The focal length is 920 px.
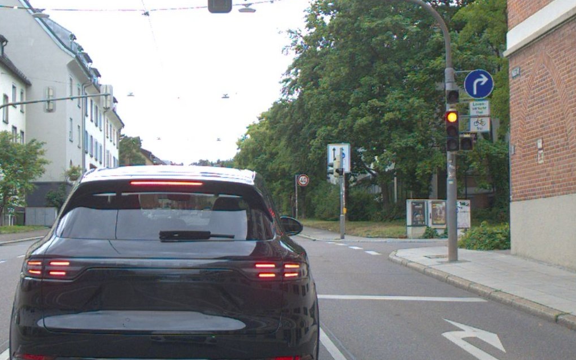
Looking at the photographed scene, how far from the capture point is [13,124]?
205 ft

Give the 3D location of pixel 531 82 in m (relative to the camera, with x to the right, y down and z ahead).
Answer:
(4.98, -1.89, 19.16)

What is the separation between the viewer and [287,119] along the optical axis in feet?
201

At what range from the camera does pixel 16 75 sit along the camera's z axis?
2462 inches

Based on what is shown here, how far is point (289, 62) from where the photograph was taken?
54.4 meters

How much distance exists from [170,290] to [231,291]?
0.38m

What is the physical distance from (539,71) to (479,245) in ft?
18.3

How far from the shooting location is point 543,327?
11.2 meters

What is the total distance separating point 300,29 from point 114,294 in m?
50.4

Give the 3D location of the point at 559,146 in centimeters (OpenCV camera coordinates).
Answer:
(512, -61, 1773)

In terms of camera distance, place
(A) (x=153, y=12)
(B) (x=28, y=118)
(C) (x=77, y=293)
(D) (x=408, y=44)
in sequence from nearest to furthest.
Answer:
1. (C) (x=77, y=293)
2. (A) (x=153, y=12)
3. (D) (x=408, y=44)
4. (B) (x=28, y=118)

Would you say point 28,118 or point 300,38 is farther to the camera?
point 28,118

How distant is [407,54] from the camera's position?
4848 cm

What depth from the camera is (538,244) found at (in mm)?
18790

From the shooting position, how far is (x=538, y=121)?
61.6ft

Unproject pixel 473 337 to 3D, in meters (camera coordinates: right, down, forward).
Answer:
(2.00, 1.62, 10.09)

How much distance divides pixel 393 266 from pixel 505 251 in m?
2.98

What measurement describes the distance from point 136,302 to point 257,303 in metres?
0.73

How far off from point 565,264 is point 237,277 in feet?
43.2

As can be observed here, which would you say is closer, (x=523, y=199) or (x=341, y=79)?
(x=523, y=199)

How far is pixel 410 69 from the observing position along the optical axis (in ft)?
140

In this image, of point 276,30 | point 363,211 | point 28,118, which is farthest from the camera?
point 28,118

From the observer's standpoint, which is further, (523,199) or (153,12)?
(153,12)
